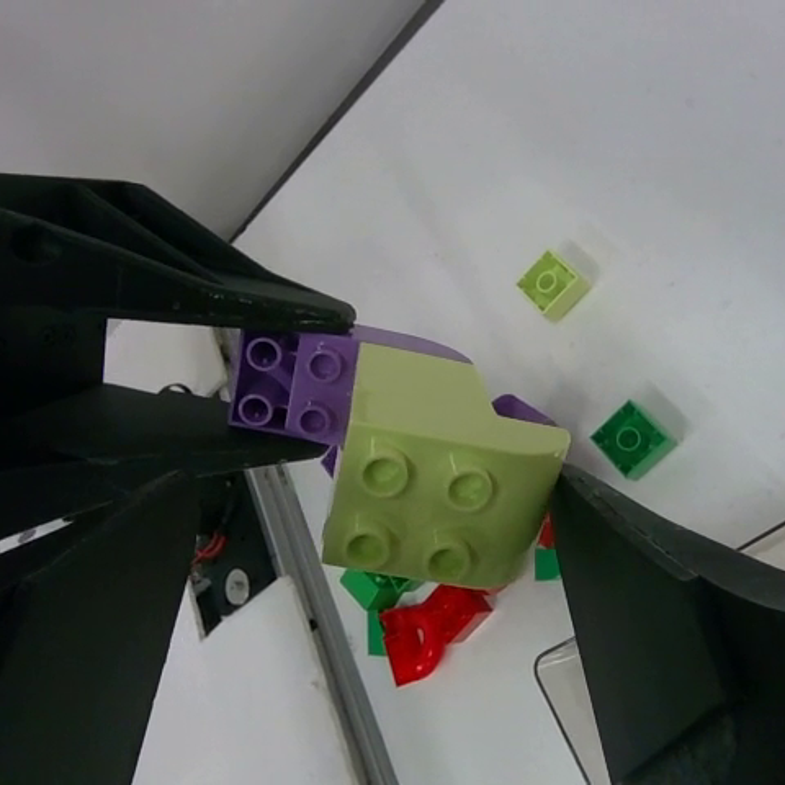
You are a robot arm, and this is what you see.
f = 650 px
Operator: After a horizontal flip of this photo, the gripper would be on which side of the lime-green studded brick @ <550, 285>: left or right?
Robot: right
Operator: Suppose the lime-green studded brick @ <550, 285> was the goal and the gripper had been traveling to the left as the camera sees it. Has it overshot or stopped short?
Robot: overshot
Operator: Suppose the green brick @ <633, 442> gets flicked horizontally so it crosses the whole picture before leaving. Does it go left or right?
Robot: left
